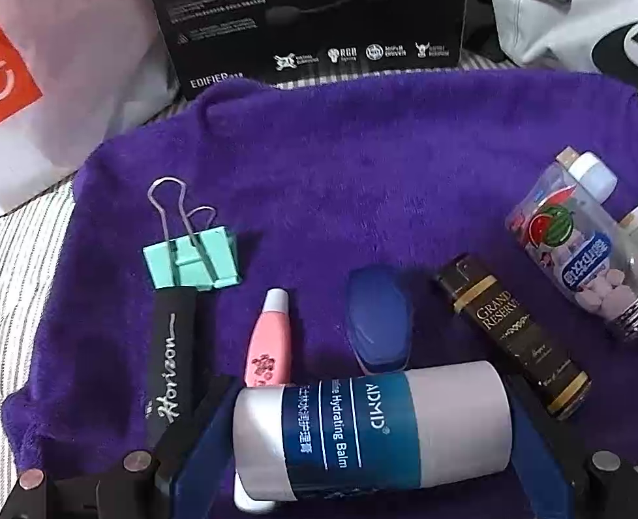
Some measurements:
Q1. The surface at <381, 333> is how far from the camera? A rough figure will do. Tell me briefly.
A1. The z-distance from the camera to the surface at <381, 333> is 12 centimetres.

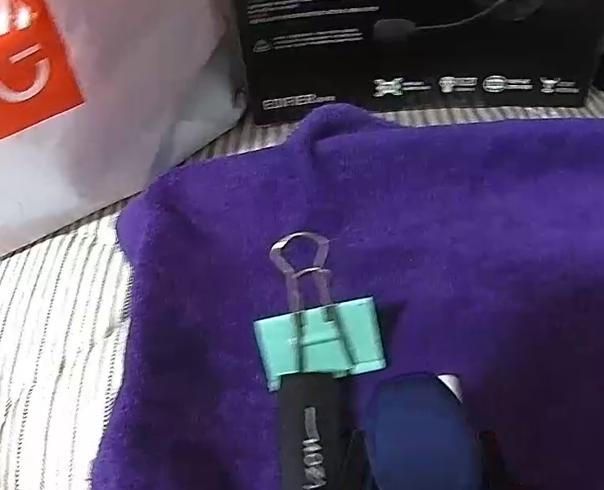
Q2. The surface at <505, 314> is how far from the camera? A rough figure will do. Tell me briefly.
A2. The z-distance from the camera to the surface at <505, 314> is 18 centimetres.

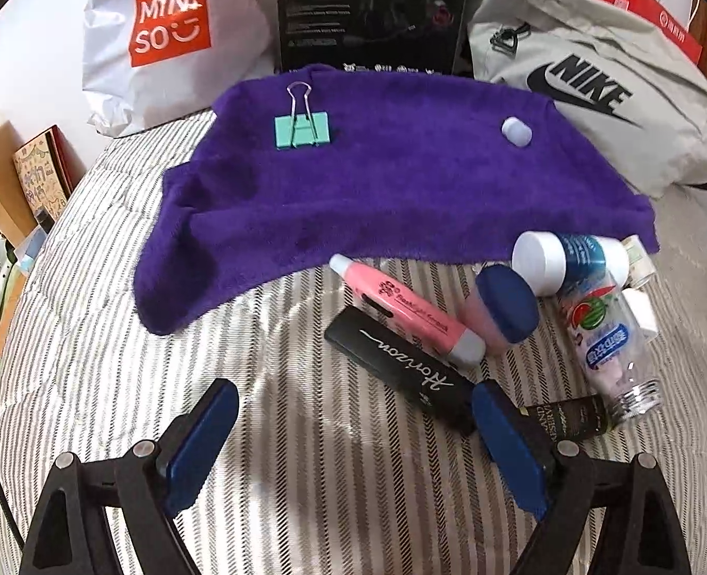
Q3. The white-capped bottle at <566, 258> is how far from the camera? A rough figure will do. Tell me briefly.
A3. The z-distance from the camera to the white-capped bottle at <566, 258> is 14 centimetres.

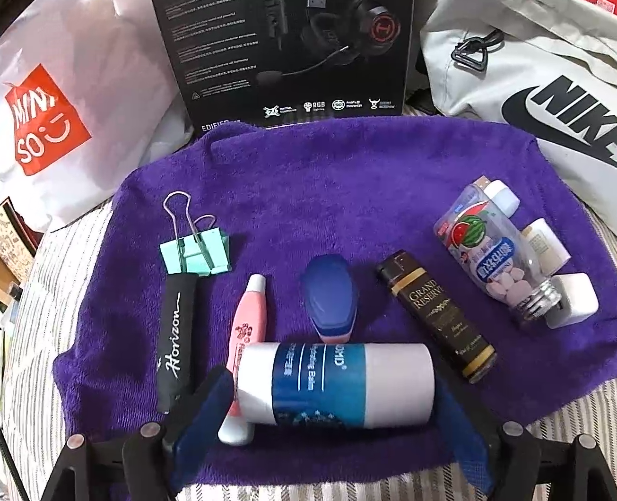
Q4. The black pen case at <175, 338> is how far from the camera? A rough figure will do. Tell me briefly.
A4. The z-distance from the camera to the black pen case at <175, 338> is 14 centimetres.

